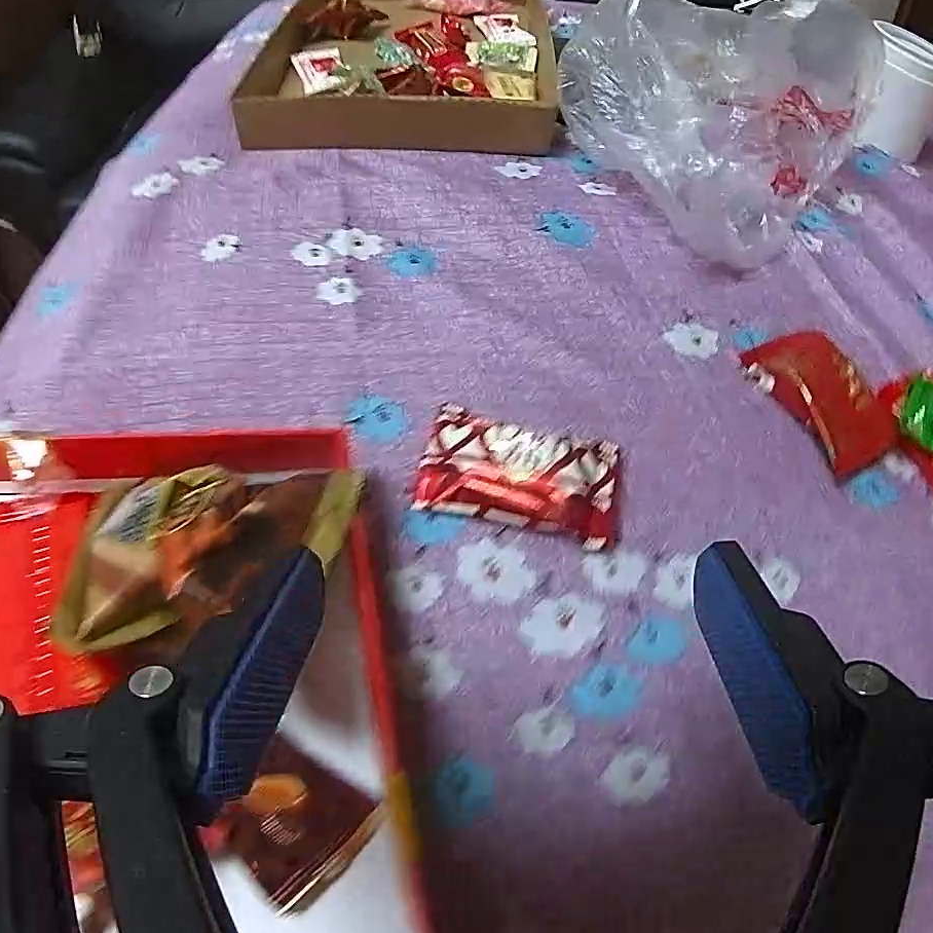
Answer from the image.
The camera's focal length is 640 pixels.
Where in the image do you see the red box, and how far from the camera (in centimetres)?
[76, 445], 18 cm
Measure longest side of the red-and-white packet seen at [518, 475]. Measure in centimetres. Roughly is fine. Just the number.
7
